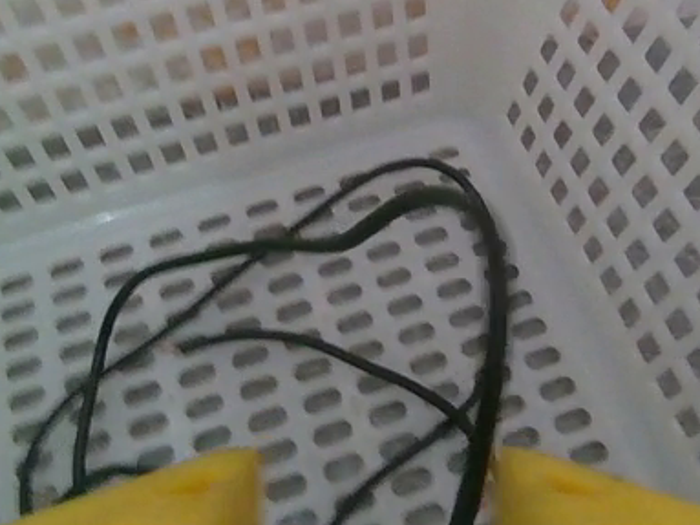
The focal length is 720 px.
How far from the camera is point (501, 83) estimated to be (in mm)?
221

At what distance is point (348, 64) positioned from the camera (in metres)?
0.22

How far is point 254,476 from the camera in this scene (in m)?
0.09

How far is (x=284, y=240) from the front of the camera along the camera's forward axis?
8.69 inches

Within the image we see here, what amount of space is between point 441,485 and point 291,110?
122mm

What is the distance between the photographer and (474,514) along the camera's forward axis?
0.18m

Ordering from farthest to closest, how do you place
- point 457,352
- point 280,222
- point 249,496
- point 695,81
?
point 280,222 → point 457,352 → point 695,81 → point 249,496

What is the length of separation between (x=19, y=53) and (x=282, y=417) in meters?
0.12

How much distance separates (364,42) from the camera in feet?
0.71

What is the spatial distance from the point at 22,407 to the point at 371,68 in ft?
0.47

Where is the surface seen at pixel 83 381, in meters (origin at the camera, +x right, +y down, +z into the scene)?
(-0.076, 0.033, 0.208)

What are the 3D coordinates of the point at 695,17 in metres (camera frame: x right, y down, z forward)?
(0.075, -0.053, 0.148)

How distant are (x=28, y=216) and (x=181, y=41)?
0.08 meters

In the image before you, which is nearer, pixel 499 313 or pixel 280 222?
pixel 499 313

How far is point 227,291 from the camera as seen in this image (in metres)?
0.22

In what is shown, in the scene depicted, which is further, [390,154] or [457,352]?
[390,154]

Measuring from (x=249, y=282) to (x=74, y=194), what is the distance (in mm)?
63

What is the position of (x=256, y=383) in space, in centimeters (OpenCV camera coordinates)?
(-2.6, 3.4, 20.5)

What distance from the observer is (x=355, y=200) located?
0.23 metres

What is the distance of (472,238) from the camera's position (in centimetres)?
22.0

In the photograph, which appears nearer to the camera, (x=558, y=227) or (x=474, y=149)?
(x=558, y=227)

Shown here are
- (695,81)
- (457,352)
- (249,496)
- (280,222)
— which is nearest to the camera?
(249,496)
